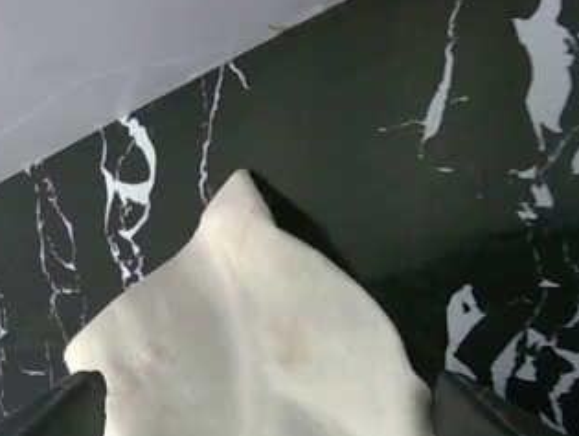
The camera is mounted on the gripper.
> Depth to the spot at pixel x=537, y=70, please. Use cm. A rough figure will do.
About 14 centimeters
> How far from the camera would you say the spot at pixel x=138, y=96 is? Use cm. A rough figure will do.
About 21 centimeters
> Which is nearer to the camera, would you say: the spot at pixel x=353, y=34 or the spot at pixel x=21, y=367?
The spot at pixel x=353, y=34
> how far away is the spot at pixel x=524, y=311 from the camera in this shot
Use cm. A rough figure will do.
About 14 centimeters
> Depth reading at the spot at pixel x=68, y=197? Use cm. A rough figure will do.
About 24 centimeters
